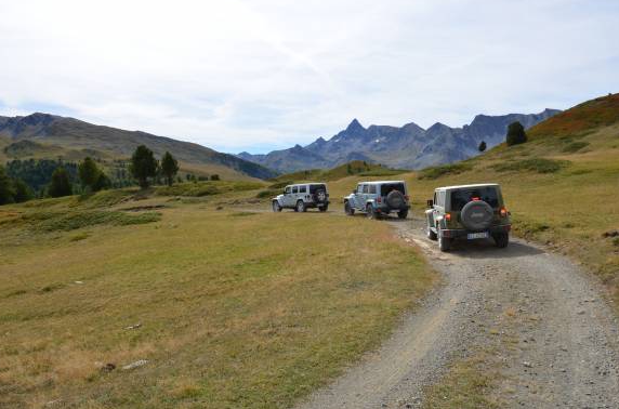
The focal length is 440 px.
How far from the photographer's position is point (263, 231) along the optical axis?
3196 cm

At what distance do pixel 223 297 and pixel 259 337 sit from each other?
516 cm

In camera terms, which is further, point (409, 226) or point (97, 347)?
point (409, 226)

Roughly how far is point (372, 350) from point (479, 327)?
2718 millimetres

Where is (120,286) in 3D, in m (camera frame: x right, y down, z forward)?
(-8.13, 3.52, 19.06)

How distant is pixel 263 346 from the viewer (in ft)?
31.3

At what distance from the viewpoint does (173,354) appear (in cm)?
1010

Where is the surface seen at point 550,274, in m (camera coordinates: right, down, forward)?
(7.53, 2.19, 13.91)

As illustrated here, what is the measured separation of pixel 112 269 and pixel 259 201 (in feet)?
142

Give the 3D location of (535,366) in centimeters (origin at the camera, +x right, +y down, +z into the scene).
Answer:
(397, 285, 783)

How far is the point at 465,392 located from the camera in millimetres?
6999

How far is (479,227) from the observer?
59.4 feet

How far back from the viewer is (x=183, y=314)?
13.6 meters

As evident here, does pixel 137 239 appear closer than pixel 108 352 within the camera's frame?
No

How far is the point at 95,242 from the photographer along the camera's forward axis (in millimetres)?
35529

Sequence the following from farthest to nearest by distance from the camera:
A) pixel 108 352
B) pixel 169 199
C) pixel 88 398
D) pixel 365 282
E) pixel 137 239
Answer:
pixel 169 199 → pixel 137 239 → pixel 365 282 → pixel 108 352 → pixel 88 398

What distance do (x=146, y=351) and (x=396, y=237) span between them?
1565 cm

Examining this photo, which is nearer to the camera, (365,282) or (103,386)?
(103,386)

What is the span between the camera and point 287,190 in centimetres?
4683

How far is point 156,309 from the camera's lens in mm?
14700

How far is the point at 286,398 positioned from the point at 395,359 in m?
2.40

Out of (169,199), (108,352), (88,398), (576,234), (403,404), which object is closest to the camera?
(403,404)

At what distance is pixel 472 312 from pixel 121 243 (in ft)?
92.3
